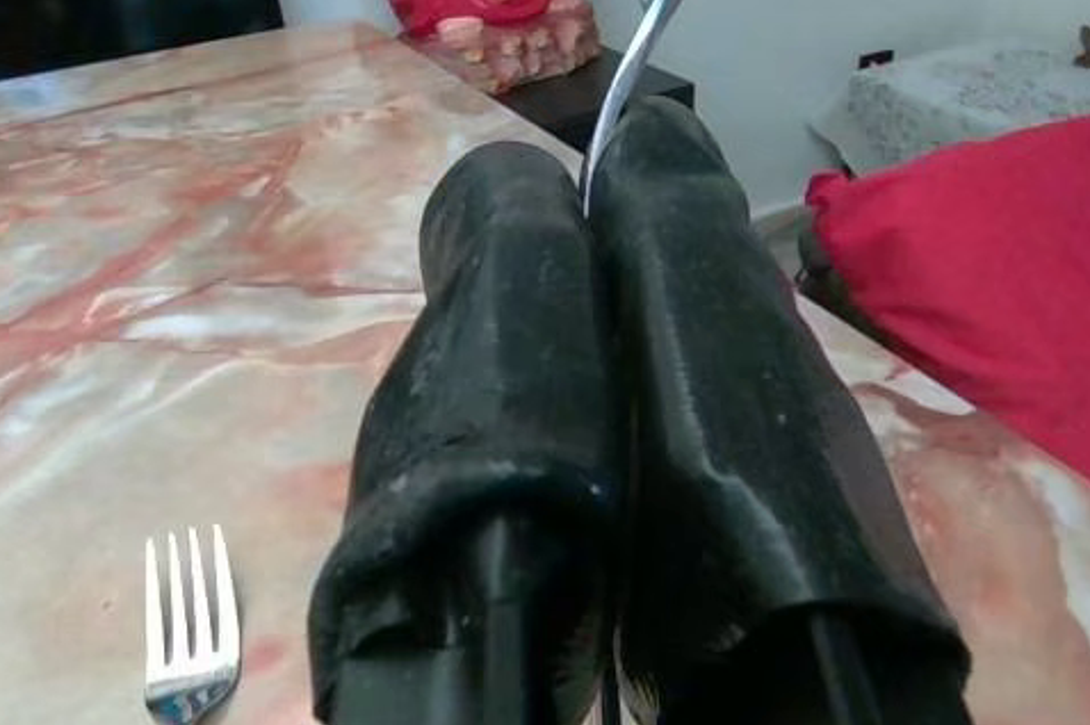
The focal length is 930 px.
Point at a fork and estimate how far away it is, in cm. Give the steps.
Position in the image: (194, 675)
Opposite edges: (147, 648), (238, 648)
Span in pixels = 238 − 147 = 91 px
True span ≈ 2.2 cm
Depth = focal length × true span / span in pixels = 930 × 2.2 / 91 = 22.5 cm
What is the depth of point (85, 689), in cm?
20.9
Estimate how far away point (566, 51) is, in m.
1.122
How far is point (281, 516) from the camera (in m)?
0.263
